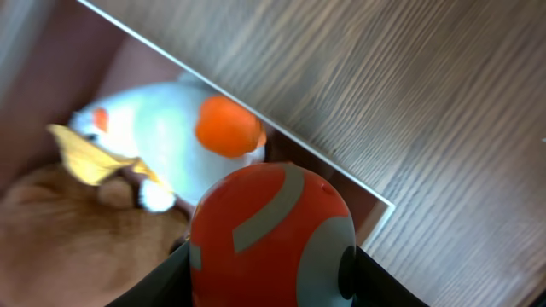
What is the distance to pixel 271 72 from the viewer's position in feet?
0.699

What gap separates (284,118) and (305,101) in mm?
21

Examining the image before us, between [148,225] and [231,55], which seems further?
[231,55]

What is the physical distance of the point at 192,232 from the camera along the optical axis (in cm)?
7.8

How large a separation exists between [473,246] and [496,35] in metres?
0.185

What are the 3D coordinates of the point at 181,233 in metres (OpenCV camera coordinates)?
(-0.071, 0.059, 0.208)

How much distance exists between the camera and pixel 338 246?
7.6cm

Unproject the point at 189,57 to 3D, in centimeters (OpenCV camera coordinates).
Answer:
(-6.4, -7.3, 20.7)

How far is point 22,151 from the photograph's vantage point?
16.6 centimetres

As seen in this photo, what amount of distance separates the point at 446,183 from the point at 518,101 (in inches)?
3.49

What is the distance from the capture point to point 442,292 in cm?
26.5

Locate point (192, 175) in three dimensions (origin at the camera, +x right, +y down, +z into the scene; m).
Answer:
(-0.043, 0.011, 0.144)

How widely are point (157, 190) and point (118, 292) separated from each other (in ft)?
0.220

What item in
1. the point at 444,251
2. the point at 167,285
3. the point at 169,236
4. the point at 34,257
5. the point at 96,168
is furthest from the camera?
the point at 444,251

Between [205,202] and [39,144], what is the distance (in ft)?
0.534

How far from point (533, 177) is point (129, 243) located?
1.089 feet

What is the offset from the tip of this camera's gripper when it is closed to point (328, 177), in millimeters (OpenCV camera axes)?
(47, -14, 139)

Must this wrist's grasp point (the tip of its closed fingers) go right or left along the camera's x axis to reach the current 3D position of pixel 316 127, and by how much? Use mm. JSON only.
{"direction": "right", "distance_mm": 34}

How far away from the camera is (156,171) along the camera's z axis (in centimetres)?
15.5

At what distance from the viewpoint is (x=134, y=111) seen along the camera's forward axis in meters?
0.157

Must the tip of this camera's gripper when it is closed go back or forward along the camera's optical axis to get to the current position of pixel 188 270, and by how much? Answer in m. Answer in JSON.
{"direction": "back", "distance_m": 0.021}

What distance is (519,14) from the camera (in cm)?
21.4

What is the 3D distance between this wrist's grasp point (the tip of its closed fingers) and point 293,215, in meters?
0.029

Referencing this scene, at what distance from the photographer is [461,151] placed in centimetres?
23.5

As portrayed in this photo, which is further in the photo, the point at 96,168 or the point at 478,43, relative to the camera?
the point at 478,43

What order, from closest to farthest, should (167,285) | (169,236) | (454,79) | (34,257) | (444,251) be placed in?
(167,285) < (34,257) < (169,236) < (454,79) < (444,251)

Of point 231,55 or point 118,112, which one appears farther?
point 231,55
